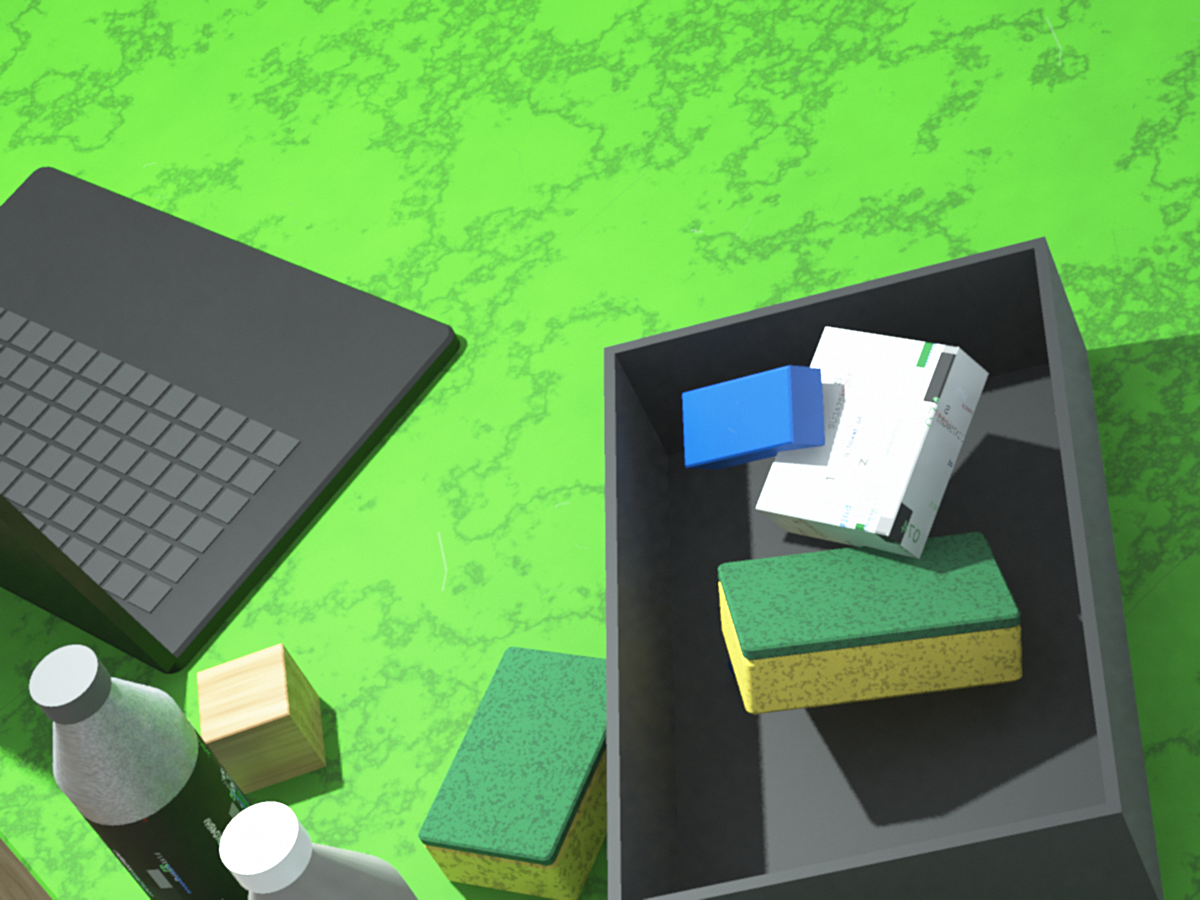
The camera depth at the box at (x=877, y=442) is 1.4 meters.
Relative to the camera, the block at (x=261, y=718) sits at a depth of 1.5 meters.
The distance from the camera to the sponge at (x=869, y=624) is 1.3 meters.
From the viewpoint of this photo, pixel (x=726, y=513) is 1.5 meters away.
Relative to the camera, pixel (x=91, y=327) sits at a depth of 1.7 meters.
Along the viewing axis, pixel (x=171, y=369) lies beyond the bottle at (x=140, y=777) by 0.3 meters.
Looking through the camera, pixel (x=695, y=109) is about 1.7 meters away.
